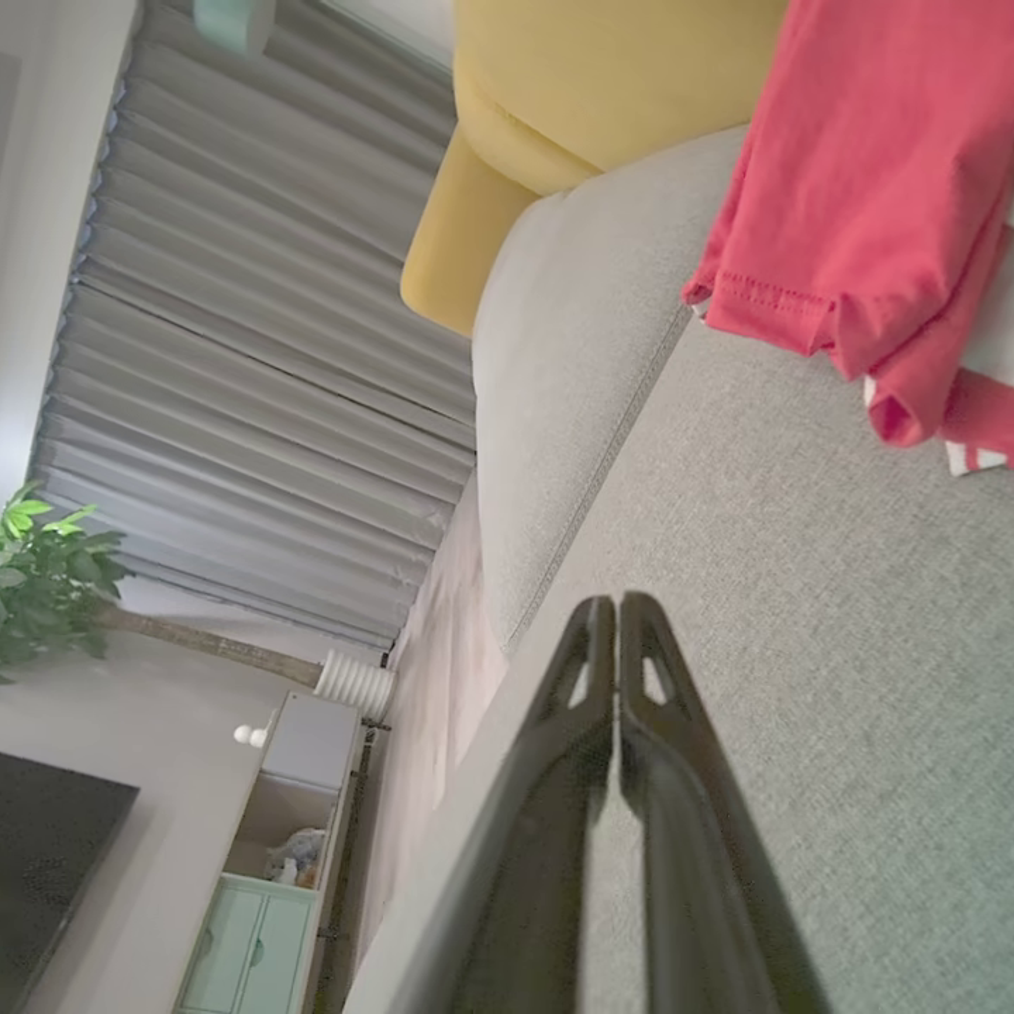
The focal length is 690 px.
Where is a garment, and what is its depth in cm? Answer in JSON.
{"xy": [855, 237], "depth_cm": 17.8}
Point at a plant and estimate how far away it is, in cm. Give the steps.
Pixel: (28, 586)
Edge pixels: (6, 504), (49, 652)
Size in pixels = √((49 − 6)² + (652 − 504)²) = 154 px
True size ≈ 68.1 cm
Depth = focal length × true size ÷ size in pixels = 690 × 68.1 ÷ 154 = 305.1 cm
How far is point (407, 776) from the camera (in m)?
2.540
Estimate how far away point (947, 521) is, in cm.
16.5
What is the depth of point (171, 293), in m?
3.299
